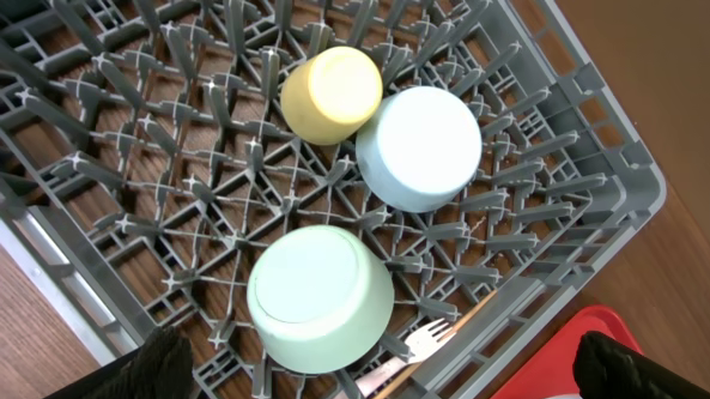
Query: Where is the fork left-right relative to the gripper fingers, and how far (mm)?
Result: 45 right
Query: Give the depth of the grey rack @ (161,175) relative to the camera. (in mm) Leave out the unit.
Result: 352
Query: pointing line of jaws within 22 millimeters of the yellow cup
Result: Nope
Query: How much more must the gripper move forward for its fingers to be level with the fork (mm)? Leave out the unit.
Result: 194
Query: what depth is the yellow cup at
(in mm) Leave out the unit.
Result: 285
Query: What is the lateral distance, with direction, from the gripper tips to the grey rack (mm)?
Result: 202 left
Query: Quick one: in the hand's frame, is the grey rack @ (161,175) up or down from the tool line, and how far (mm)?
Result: 49 down
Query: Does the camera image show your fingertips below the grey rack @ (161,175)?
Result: Yep
